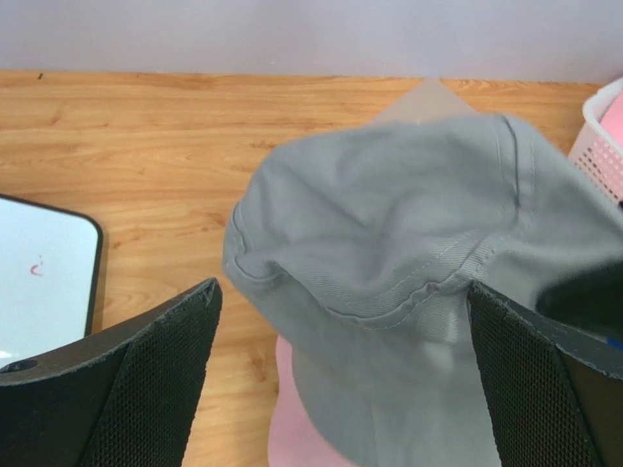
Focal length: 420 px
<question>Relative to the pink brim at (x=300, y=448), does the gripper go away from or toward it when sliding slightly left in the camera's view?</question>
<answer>toward</answer>
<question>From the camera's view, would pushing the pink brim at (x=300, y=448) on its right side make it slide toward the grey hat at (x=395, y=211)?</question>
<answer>no</answer>
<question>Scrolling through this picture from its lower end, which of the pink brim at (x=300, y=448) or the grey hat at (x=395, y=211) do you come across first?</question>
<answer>the pink brim</answer>
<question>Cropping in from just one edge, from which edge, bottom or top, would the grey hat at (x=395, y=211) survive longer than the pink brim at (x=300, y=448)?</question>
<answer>bottom</answer>
